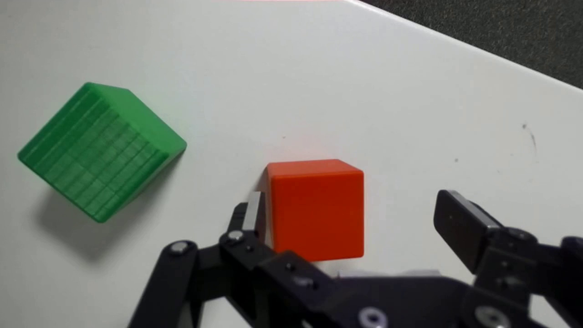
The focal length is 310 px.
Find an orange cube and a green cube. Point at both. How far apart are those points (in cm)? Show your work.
Orange cube: pixel (316, 187), depth ≈ 16.0 cm
Green cube: pixel (104, 146), depth ≈ 14.5 cm
Offset in the image plane ≈ 10.2 cm
Depth offset = 16.0 - 14.5 = 1.5 cm
Total distance = √(offset in the image plane² + depth offset²) = √(10.2² + 1.5²) = 10.3 cm
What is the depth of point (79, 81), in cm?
18.6
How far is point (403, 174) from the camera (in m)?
0.219
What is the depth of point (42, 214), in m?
0.195
